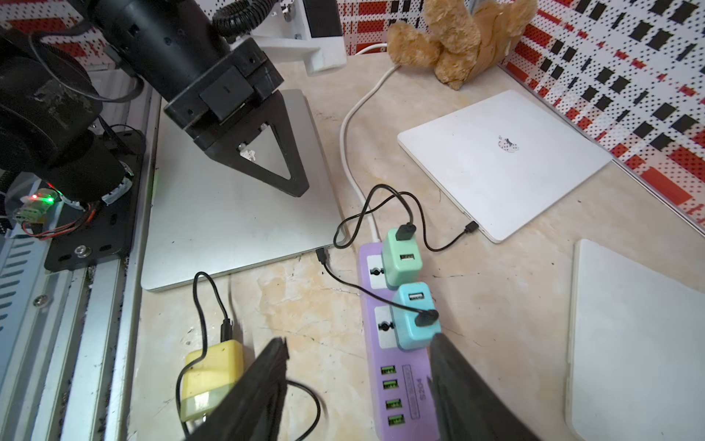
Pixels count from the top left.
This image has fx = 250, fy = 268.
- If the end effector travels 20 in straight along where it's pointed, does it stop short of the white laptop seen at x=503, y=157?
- No.
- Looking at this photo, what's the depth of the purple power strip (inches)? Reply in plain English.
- 8 in.
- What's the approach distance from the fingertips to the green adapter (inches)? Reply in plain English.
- 4 in.
